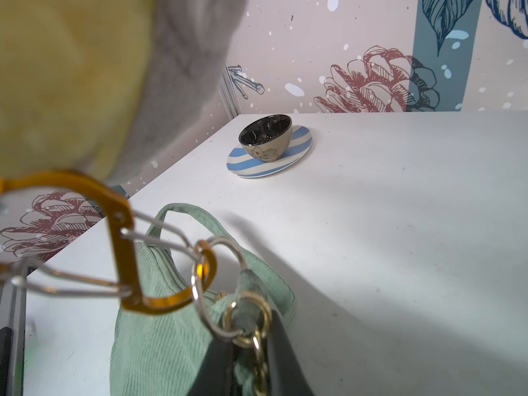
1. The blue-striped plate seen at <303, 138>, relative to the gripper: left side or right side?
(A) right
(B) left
A
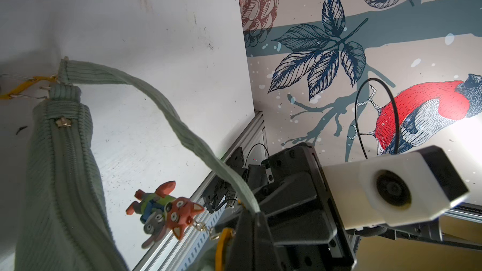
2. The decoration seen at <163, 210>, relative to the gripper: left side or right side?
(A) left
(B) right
A
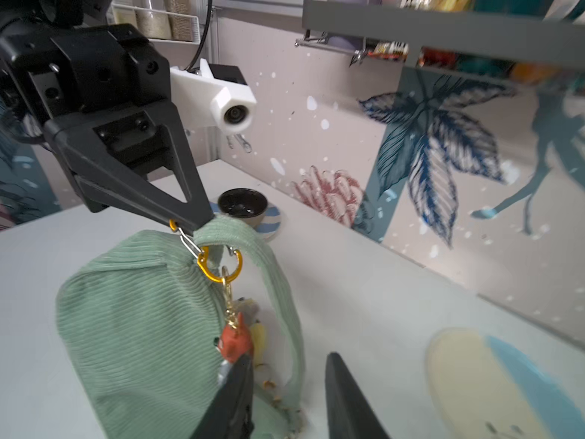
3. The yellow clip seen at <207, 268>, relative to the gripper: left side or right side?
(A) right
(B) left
B
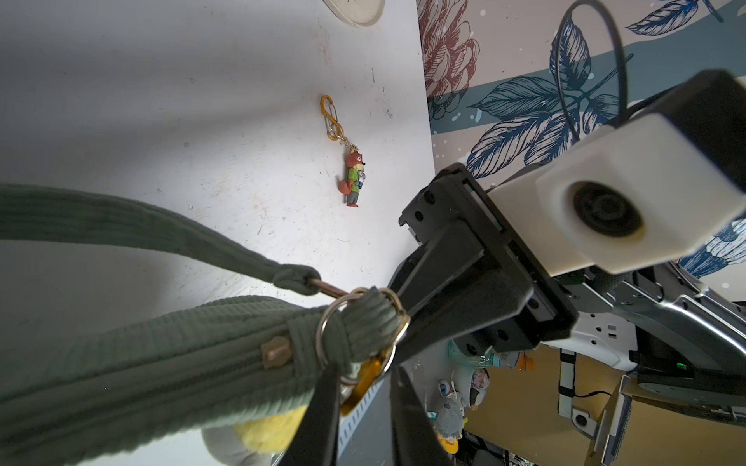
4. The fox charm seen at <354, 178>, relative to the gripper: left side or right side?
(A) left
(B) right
A
